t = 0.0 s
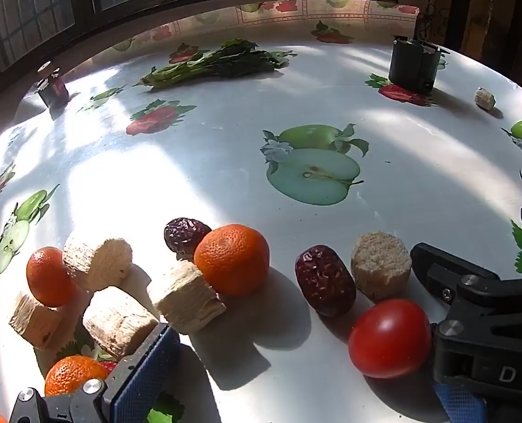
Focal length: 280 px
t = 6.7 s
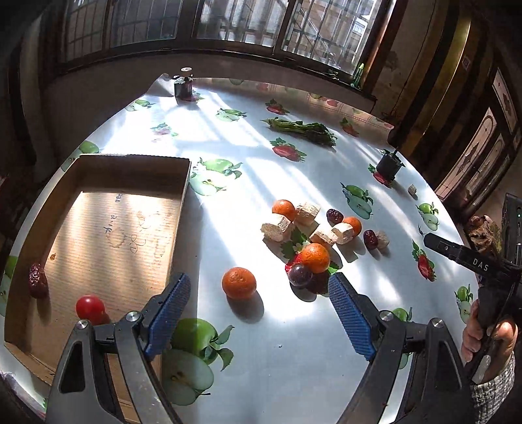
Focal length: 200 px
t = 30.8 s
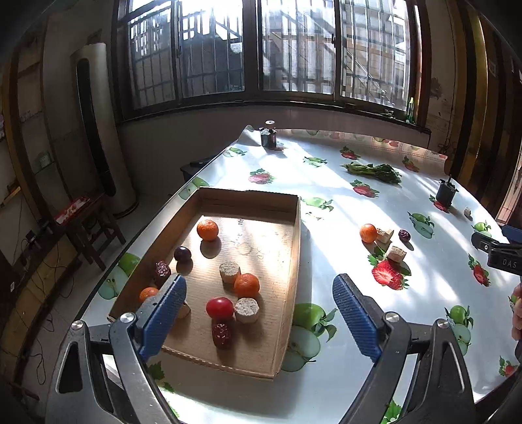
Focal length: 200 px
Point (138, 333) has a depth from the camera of 6.1 centimetres.
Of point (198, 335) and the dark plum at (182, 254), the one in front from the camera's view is point (198, 335).
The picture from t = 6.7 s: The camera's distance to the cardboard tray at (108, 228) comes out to 19.3 centimetres.
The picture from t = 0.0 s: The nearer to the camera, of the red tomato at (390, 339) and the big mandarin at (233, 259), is the red tomato.
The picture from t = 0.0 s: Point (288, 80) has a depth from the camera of 29.2 centimetres.
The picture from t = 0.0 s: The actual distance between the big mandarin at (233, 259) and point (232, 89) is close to 23.5 centimetres.
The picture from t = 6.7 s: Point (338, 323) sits 19.4 centimetres from the camera.
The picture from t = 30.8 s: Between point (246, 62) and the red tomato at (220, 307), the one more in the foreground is the red tomato at (220, 307).
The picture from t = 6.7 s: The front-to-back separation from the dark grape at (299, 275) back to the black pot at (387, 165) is 22.3 centimetres.
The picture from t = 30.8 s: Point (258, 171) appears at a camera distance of 53.9 centimetres.
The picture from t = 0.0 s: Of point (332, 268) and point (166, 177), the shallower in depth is point (332, 268).
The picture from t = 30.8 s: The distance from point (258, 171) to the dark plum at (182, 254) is 33.9 centimetres.
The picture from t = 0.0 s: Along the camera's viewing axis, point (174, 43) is 46.0 centimetres out.
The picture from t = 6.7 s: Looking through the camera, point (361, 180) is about 40.3 centimetres away.
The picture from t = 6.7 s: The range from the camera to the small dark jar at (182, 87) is 46.9 centimetres.
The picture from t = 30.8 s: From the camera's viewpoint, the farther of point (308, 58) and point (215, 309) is point (308, 58).
